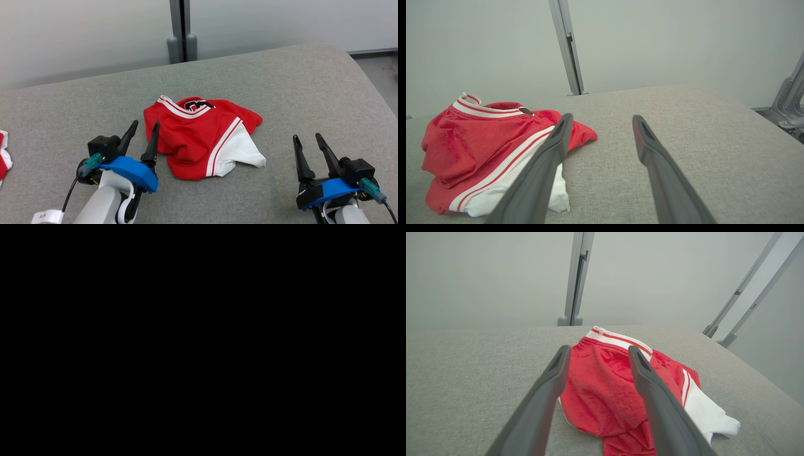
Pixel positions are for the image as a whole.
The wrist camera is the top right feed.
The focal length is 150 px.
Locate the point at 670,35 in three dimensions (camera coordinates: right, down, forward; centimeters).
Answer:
(27.0, -30.1, 60.6)

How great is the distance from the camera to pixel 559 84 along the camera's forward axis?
71.1 cm

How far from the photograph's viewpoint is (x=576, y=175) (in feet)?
0.67

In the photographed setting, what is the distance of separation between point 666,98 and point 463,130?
376 mm

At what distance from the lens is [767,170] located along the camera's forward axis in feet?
0.60

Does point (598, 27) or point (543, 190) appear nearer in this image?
point (543, 190)

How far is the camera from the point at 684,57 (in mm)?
648

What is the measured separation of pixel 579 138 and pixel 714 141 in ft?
0.69

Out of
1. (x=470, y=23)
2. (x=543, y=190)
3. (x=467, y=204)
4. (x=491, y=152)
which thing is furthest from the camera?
(x=470, y=23)

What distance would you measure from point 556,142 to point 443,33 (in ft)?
2.92

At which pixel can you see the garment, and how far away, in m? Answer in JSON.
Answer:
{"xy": [474, 140], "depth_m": 0.191}

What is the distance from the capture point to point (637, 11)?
56.7 cm

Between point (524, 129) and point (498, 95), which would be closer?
point (524, 129)

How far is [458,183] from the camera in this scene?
183mm

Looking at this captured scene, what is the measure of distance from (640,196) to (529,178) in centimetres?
15.2

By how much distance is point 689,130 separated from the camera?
0.26 meters

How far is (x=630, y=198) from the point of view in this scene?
173 mm

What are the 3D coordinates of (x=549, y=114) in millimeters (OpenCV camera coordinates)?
(-98, 8, 276)
